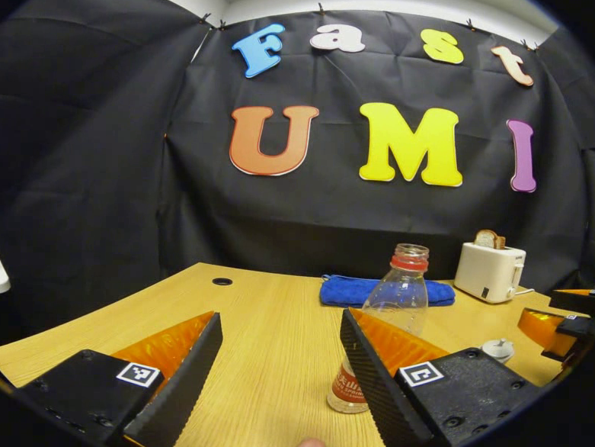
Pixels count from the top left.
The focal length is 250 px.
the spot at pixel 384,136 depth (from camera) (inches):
26.1
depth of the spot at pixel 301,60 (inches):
28.0
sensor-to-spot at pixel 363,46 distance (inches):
26.3
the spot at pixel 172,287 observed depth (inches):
18.3
